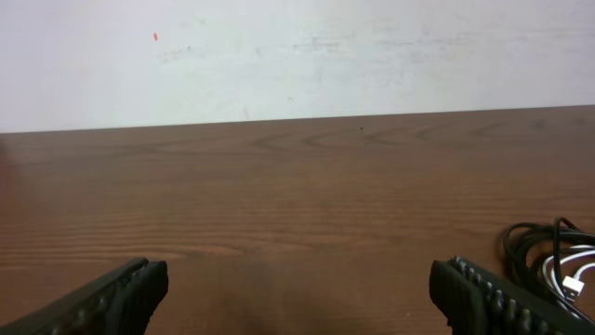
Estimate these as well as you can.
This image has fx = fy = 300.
**Question:** I need to know if point (174, 66) is closer than 400 mm to the camera.
1: Yes
2: No
**Answer:** 2

**Question:** Please report the distance between the lens and point (85, 249).
1: 1346 mm
2: 332 mm
3: 529 mm
4: 844 mm
**Answer:** 2

**Question:** What's the distance from my viewpoint to point (409, 218)?
1: 361 mm
2: 1616 mm
3: 595 mm
4: 980 mm
**Answer:** 1

**Question:** In this picture, how far from the camera is point (513, 166)?
1: 44 mm
2: 207 mm
3: 451 mm
4: 95 mm
**Answer:** 3

**Question:** What is the depth value of point (481, 221)?
1: 352 mm
2: 167 mm
**Answer:** 1

**Question:** How far does point (409, 218) sit from point (85, 249)?
1: 747 mm
2: 372 mm
**Answer:** 2

